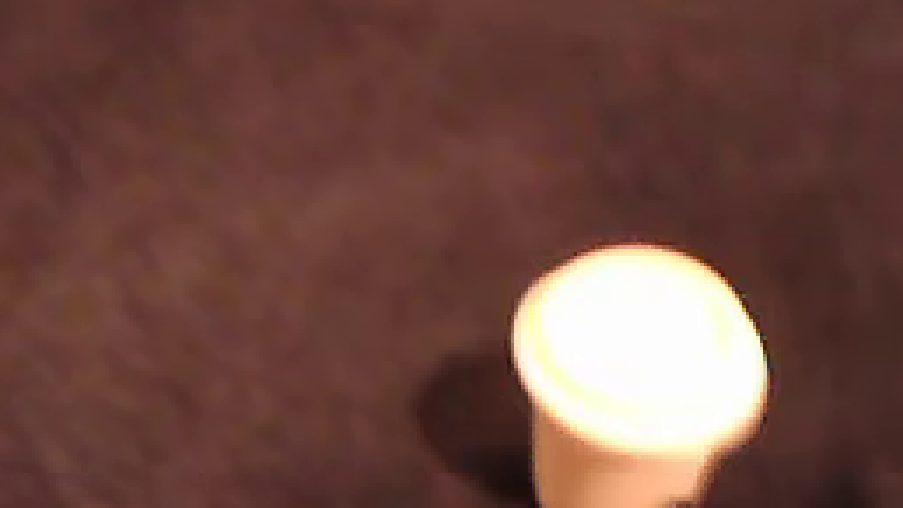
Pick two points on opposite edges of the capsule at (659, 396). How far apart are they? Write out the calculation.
Physical span: about 3.5 cm
Endpoints: (528, 420), (766, 378)
Span in the image = sqrt((766 - 528)^2 + (420 - 378)^2) = 242 px
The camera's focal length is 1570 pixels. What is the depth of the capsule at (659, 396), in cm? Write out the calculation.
Depth = focal length * physical span / span in the image = 1570 * 3.5 / 242 = 22.7 cm
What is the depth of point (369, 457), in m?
0.267
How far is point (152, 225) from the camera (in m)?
0.310
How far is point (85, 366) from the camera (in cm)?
28.1
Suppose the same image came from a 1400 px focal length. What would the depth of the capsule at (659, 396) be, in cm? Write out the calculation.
Depth = focal length * physical span / span in the image = 1400 * 3.5 / 242 = 20.2 cm
